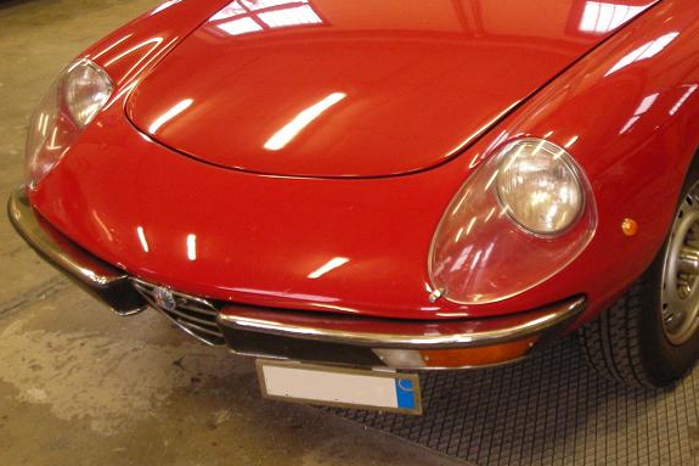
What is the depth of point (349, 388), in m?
2.230
